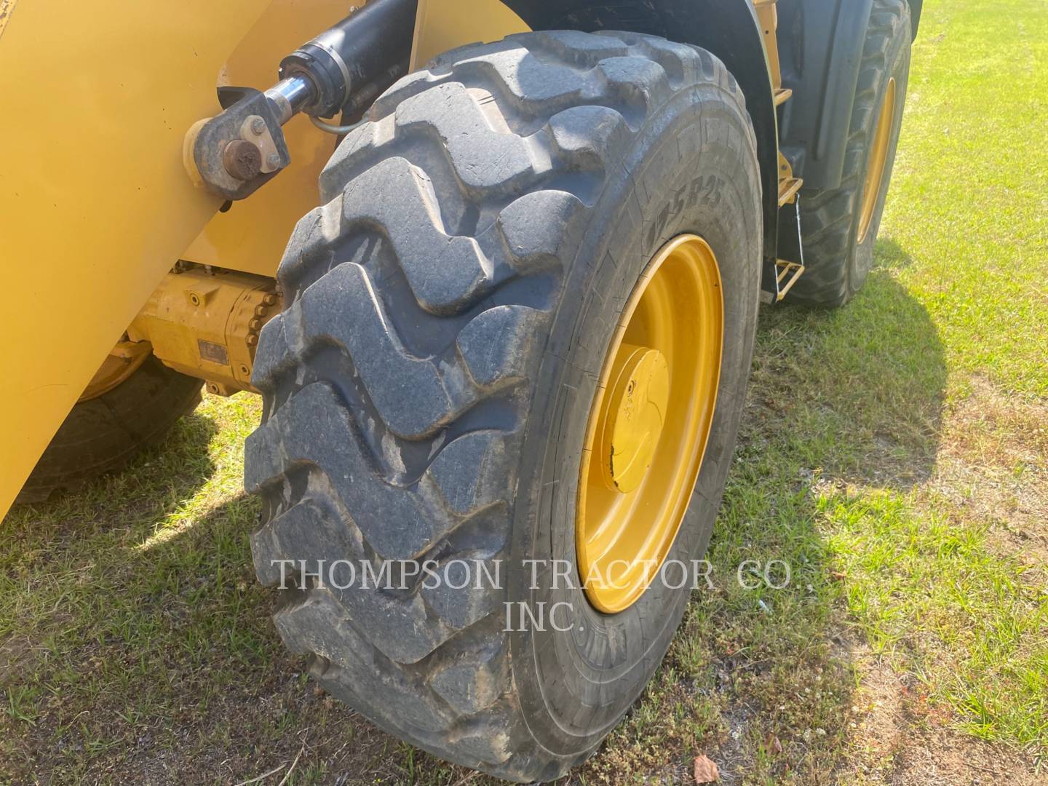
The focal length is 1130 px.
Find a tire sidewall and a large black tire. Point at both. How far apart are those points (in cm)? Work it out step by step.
Tire sidewall: pixel (609, 268), depth ≈ 199.2 cm
Large black tire: pixel (112, 429), depth ≈ 335.8 cm
Gap in the image plane ≈ 140.8 cm
Depth gap = 335.8 − 199.2 = 136.6 cm
Straight-line distance = √(gap in the image plane² + depth gap²) = √(140.8² + 136.6²) = 196.2 cm
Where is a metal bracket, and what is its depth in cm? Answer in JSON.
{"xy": [237, 145], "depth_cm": 193.9}
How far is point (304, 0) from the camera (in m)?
2.391
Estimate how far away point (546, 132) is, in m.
1.932
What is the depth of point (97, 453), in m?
3.380
